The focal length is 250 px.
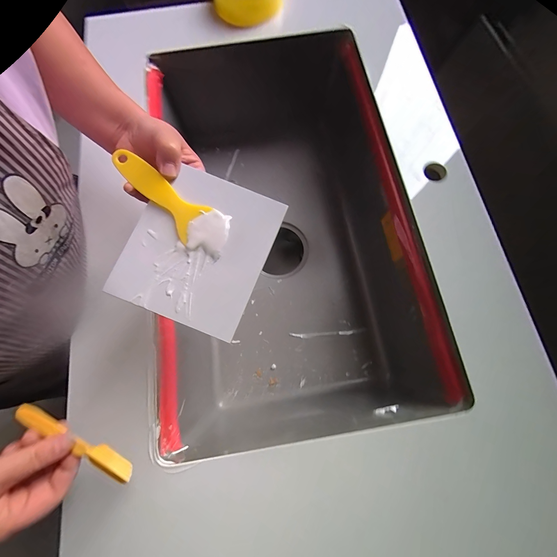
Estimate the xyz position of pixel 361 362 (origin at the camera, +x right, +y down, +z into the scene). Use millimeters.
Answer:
(169, 171, 512)

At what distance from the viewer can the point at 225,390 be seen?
502 millimetres

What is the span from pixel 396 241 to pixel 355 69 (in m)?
0.320

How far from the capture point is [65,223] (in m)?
0.250

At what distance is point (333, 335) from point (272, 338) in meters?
0.129

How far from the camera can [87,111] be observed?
0.944 ft

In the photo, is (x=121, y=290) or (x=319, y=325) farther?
(x=319, y=325)

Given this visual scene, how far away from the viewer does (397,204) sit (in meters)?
0.401

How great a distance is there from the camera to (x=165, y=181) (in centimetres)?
25.6

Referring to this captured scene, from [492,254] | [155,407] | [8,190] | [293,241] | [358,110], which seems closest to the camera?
[8,190]

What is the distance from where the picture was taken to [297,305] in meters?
0.554

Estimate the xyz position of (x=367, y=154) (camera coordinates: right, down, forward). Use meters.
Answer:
(0.168, -0.233, 0.476)

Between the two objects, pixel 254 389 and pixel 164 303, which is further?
pixel 254 389

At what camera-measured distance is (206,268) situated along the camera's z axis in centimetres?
25.2

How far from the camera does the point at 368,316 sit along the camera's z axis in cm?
53.6

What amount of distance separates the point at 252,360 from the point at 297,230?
0.312 m

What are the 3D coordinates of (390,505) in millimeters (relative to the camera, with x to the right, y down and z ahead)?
(175, 356, 396)

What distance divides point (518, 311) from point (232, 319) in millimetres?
389

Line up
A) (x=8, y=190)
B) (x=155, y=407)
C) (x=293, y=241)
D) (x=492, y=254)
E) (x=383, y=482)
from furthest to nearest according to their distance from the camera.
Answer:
(x=293, y=241) → (x=383, y=482) → (x=492, y=254) → (x=155, y=407) → (x=8, y=190)

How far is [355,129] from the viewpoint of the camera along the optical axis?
0.497 metres

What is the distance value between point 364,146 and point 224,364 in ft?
1.671

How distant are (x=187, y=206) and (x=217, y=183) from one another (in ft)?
0.140

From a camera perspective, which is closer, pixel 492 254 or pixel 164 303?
pixel 164 303
